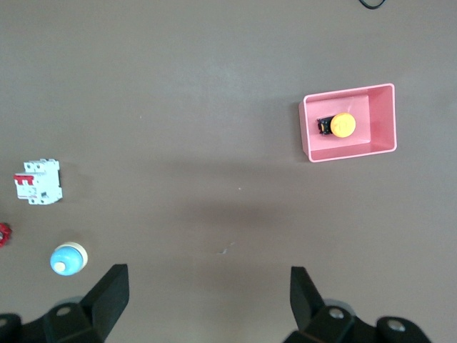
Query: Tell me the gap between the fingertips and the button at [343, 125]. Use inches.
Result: approx. 14.0 inches
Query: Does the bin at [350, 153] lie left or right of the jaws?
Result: right
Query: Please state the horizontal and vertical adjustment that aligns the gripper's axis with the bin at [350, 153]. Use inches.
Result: right 8.6 inches, then up 2.2 inches
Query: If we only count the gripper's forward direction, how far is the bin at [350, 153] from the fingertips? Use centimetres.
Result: approx. 31.5 centimetres
